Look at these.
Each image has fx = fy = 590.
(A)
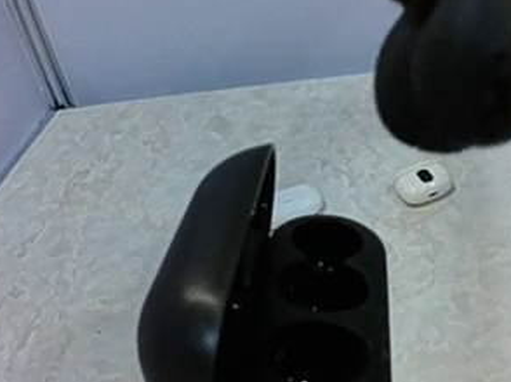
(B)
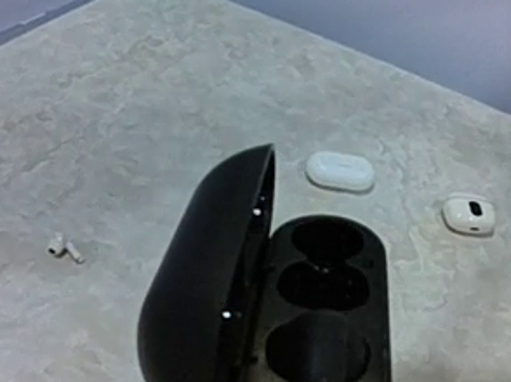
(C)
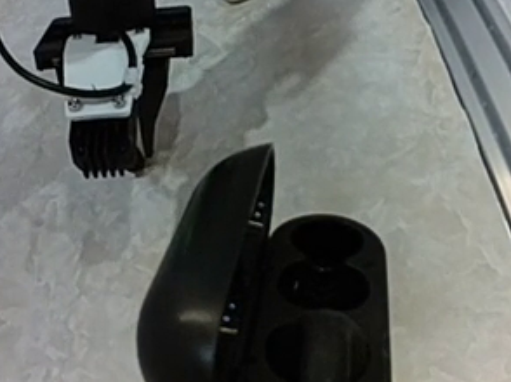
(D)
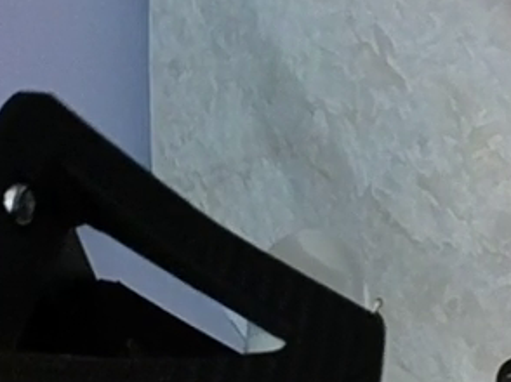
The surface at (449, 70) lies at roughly 343 mm from the camera.
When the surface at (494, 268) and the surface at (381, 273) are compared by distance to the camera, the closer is the surface at (494, 268).
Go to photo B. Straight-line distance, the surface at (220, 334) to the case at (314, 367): 19 mm.
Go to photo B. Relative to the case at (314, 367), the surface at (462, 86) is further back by 724 mm.
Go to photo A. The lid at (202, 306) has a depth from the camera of 77 mm.
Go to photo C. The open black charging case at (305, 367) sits 86 mm from the camera.
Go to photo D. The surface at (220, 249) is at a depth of 97 mm.
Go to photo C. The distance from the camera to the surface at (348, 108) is 410 mm.
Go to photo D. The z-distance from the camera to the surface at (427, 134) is 377 mm.
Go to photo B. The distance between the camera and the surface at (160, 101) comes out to 623 mm.
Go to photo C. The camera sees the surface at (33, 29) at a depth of 634 mm.
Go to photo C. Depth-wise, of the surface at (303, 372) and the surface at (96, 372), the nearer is the surface at (303, 372).
